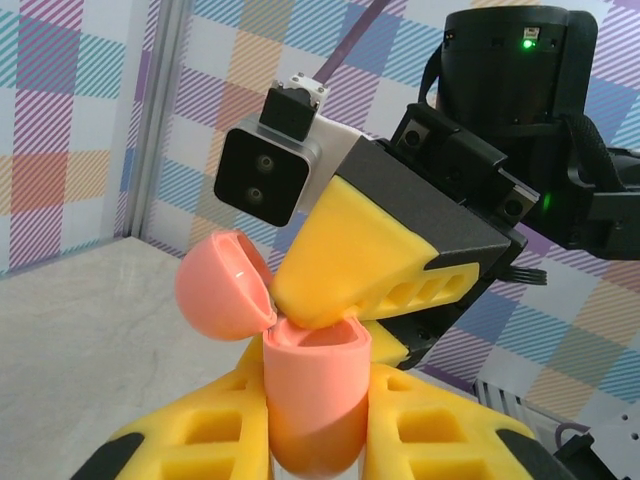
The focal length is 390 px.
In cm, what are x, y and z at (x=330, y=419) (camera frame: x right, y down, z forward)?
(0.3, 3.3, 7.2)

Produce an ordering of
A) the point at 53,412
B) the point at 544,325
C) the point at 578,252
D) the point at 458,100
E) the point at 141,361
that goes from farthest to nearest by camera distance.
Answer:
1. the point at 544,325
2. the point at 578,252
3. the point at 141,361
4. the point at 53,412
5. the point at 458,100

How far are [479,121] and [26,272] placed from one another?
66.5 cm

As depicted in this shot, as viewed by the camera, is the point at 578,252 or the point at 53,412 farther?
the point at 578,252

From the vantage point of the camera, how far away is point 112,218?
30.30 inches

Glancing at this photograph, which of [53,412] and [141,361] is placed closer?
[53,412]

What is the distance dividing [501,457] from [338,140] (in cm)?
14.7

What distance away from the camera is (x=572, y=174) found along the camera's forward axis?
199 mm

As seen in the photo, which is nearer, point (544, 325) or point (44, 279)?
point (44, 279)

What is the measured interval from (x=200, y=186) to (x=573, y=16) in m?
0.689

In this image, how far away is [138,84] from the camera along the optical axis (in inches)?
27.59

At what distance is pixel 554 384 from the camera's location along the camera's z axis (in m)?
0.676

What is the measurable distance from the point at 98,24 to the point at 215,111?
219mm

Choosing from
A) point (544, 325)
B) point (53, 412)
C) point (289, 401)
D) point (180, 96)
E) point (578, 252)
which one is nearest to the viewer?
point (289, 401)

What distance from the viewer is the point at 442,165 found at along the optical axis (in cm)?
14.1

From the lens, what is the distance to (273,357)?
7.3 centimetres

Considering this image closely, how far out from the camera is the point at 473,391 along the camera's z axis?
2.298 ft

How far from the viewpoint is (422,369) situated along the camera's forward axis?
2.399 feet

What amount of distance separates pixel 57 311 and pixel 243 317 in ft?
1.821

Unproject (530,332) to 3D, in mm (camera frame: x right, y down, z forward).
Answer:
(369, 156, 665)

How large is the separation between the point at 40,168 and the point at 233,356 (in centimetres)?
40.0

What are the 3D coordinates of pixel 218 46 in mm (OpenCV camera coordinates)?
(-171, -348, 696)

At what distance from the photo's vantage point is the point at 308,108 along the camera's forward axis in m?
0.169
